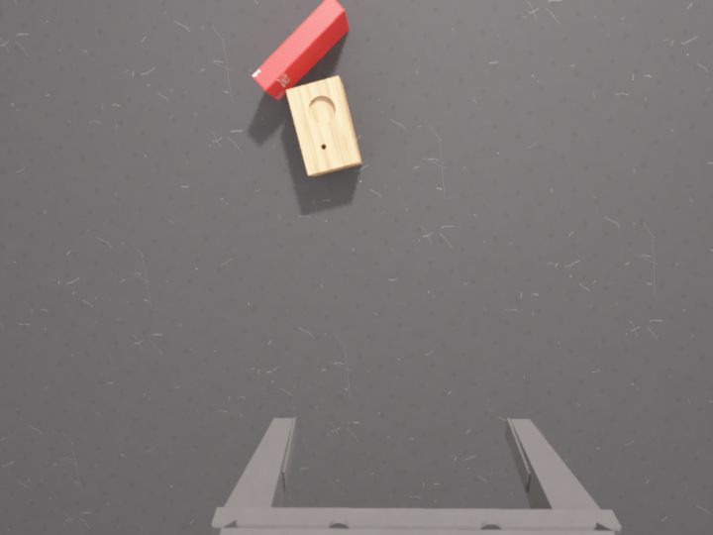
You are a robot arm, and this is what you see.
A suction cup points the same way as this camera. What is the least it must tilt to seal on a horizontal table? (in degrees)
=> 10°.
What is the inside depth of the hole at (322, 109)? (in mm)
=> 5 mm.
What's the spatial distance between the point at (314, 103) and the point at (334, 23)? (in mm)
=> 59 mm.
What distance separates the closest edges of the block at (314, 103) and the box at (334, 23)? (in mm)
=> 8 mm.
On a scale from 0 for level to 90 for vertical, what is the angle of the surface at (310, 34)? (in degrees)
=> 1°.
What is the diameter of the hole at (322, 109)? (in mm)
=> 21 mm.
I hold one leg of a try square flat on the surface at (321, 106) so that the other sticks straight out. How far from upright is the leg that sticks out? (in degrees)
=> 0°.
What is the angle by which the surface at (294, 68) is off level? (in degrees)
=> 89°.
